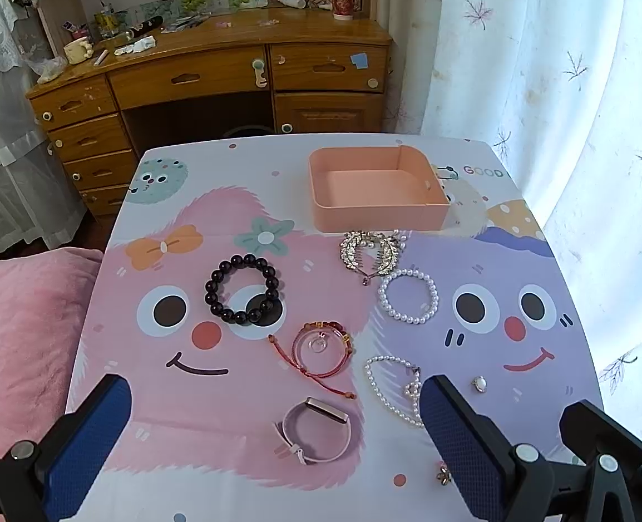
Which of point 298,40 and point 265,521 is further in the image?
point 298,40

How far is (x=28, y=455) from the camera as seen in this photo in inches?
1.94

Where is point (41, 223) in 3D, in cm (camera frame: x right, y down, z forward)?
(-110.4, -17.1, 103.0)

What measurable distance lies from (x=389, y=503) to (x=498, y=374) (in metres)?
0.186

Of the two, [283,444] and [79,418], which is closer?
[79,418]

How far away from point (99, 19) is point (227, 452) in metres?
1.572

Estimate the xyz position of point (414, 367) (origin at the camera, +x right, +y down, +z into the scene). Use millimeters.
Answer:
(102, 110, 342)

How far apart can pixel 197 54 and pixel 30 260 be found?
27.40 inches

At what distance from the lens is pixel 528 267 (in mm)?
428

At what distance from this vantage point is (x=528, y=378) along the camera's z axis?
1.097ft

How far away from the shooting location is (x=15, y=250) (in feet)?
3.729

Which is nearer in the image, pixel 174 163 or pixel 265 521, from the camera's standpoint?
pixel 265 521

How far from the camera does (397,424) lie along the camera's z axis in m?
0.307

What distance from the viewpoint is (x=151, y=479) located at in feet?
0.841

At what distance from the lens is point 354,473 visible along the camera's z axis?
0.277m

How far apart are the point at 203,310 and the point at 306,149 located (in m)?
0.327

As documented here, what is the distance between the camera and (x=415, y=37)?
673mm

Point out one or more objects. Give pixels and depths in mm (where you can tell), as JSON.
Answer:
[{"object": "empty pink tray", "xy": [435, 213], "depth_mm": 431}, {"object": "wooden desk", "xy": [218, 71], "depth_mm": 843}, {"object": "gold leaf brooch", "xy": [371, 252], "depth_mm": 430}, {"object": "red cord bracelet", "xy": [321, 350]}, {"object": "pearl necklace", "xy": [390, 389]}, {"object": "black bead bracelet", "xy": [243, 290]}]
